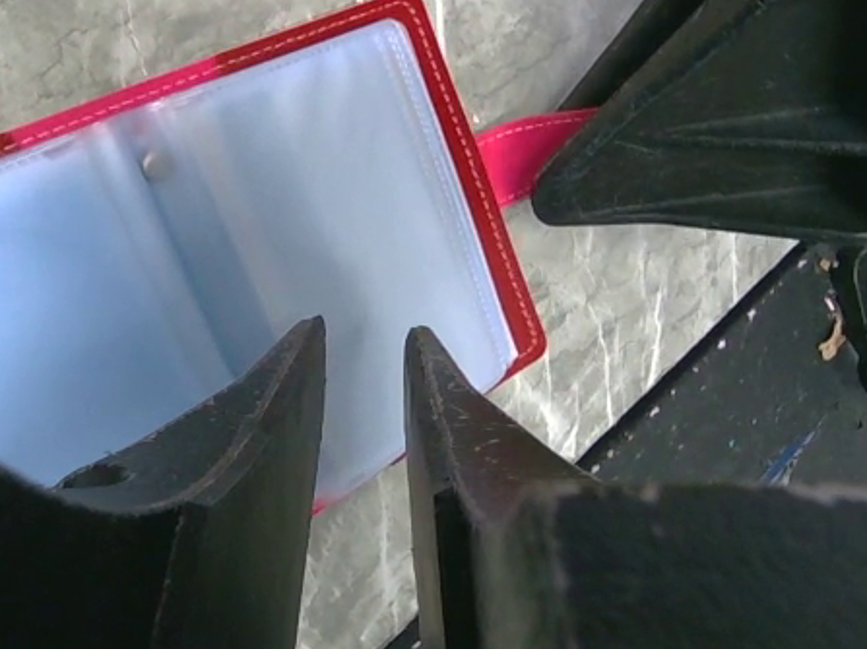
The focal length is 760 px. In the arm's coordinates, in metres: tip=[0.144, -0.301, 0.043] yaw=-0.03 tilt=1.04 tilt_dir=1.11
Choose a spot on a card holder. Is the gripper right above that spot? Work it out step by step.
Card holder: at (35, 305)
Spot straight below the gripper: (300, 331)
Offset right in the picture ≈ -0.055 m
Offset up in the picture ≈ 0.007 m
Picture right, in the arm's axes = (cos(yaw), sin(yaw)) = (cos(-0.03), sin(-0.03)) = (1.000, -0.030)
Picture up, in the arm's axes = (-sin(yaw), cos(yaw)) = (0.030, 1.000)
Move = offset right × picture right + offset up × picture up = -0.055 × (1.000, -0.030) + 0.007 × (0.030, 1.000) = (-0.055, 0.009) m
Goal = tip + move = (0.144, -0.301) + (-0.055, 0.009) = (0.089, -0.292) m
Length of the move = √((-0.055)² + 0.009²) = 0.056 m
Lined up (within 0.02 m)? 0.056 ≥ 0.02, so no
